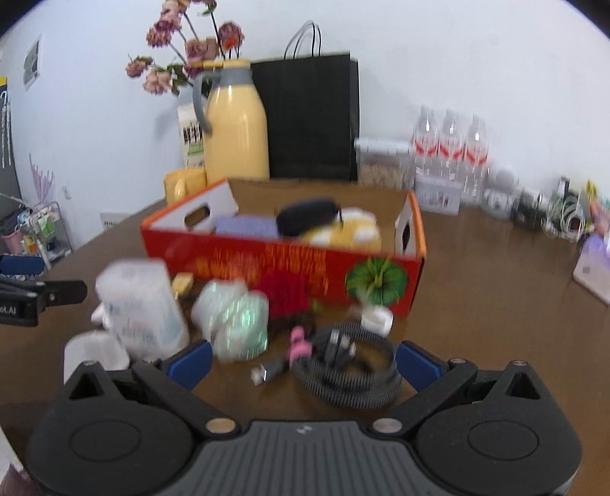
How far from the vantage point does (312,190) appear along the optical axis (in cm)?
46.0

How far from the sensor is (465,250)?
401mm

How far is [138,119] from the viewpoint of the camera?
80.6 centimetres

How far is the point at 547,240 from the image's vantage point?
0.455 meters

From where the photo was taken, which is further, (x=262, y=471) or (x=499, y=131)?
(x=499, y=131)

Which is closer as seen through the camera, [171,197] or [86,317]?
[86,317]

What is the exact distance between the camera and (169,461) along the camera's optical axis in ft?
0.133

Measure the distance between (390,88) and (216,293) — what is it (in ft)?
2.084

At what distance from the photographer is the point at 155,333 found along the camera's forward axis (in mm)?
203

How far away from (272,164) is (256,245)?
1.479 feet

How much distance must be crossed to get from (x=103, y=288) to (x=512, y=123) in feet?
2.706

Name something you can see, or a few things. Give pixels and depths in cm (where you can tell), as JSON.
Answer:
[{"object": "clear plastic pack", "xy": [141, 305]}, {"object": "coiled braided cable", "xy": [349, 372]}, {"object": "yellow jug", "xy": [235, 126], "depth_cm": 48.4}, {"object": "dark case", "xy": [309, 216], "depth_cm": 30.9}, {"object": "red cardboard box", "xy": [290, 267], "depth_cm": 27.6}, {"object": "pink clip", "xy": [299, 343], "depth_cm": 22.2}]

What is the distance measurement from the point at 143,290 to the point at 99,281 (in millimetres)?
52

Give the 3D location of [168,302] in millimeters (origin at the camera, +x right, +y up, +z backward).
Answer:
(-108, -21, -205)

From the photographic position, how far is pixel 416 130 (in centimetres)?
57.6

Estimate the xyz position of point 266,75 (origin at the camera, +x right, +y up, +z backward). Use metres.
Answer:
(-0.091, 0.470, -0.541)

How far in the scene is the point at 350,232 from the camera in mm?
317

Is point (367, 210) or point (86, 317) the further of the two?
point (367, 210)
